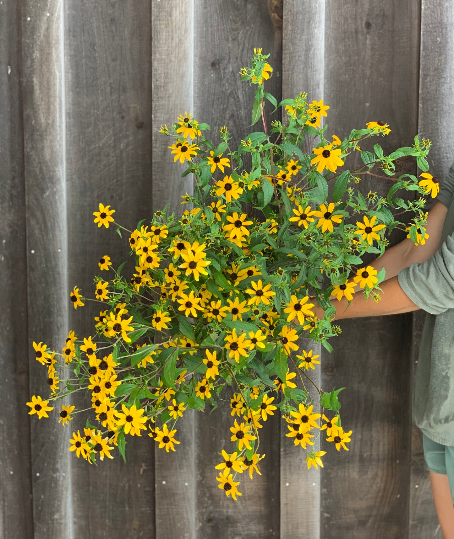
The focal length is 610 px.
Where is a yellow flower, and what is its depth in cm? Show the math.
Position in the image: (131, 420)
Endpoints: (115, 409), (145, 429)
Size in pixels = √((145 − 115)² + (429 − 409)²) = 36 px
Real size ≈ 5.7 cm
Distance = focal length × real size / size in pixels = 610 × 5.7 / 36 = 96.6 cm
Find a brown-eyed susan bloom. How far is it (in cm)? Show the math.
Position in the image: (242, 435)
Endpoints: (235, 420), (248, 448)
Size in pixels = √((248 − 235)² + (448 − 420)²) = 31 px
Real size ≈ 5.3 cm
Distance = focal length × real size / size in pixels = 610 × 5.3 / 31 = 104.3 cm
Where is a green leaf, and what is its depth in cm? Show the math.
Position in the image: (281, 363)
Endpoints: (279, 343), (282, 381)
Size in pixels = √((282 − 279)² + (381 − 343)²) = 38 px
Real size ≈ 6.1 cm
Distance = focal length × real size / size in pixels = 610 × 6.1 / 38 = 97.9 cm
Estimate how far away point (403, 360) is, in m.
1.35
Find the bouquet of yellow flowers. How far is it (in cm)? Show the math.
Position in the image: (234, 285)
Endpoints: (95, 463), (367, 123)
Size in pixels = √((367 − 95)² + (463 − 123)²) = 435 px
Real size ≈ 73.0 cm
Distance = focal length × real size / size in pixels = 610 × 73.0 / 435 = 102.4 cm
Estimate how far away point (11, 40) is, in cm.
129.2
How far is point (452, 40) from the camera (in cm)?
126.2
